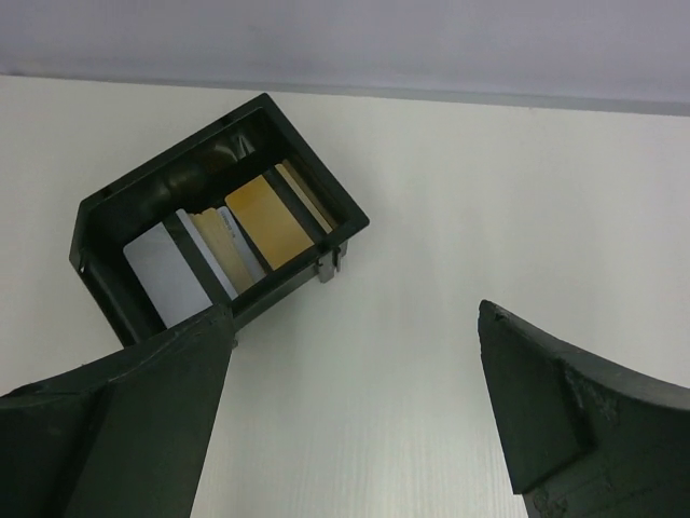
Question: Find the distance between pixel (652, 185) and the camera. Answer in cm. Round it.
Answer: I'd say 37 cm.

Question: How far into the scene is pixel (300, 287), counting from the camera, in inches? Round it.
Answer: Roughly 13 in.

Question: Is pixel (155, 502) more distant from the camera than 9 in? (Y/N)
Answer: N

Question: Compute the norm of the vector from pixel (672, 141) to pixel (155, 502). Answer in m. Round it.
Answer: Just about 0.47 m.

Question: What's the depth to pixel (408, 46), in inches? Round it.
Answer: 13 in.

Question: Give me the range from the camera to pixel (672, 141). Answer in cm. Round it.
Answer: Close to 38 cm.

